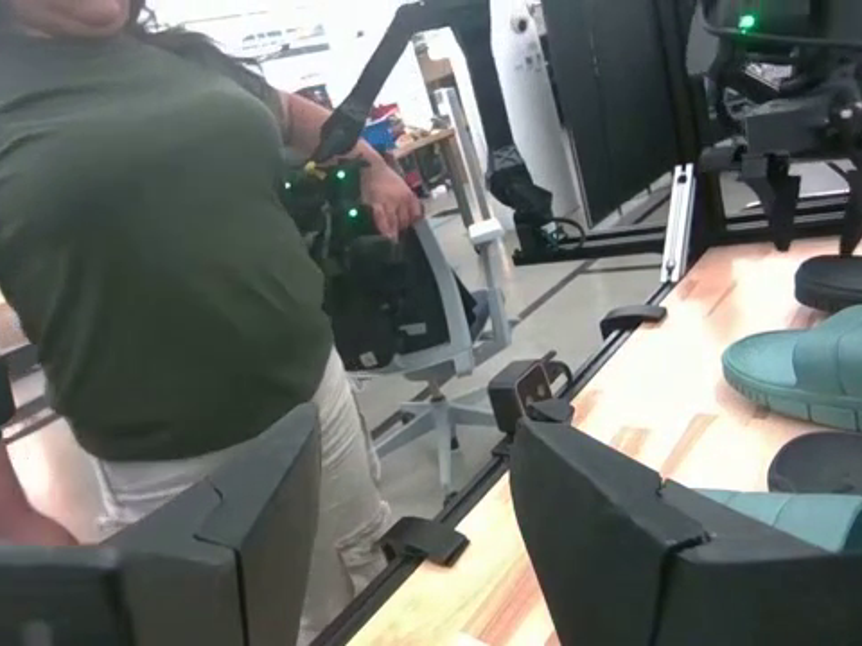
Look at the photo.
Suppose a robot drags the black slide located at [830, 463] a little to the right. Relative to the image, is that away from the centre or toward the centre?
Away from the centre.
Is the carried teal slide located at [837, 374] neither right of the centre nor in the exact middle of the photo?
No.
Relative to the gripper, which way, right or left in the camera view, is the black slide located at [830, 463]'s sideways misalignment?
Right.
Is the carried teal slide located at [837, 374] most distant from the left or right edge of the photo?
Left.
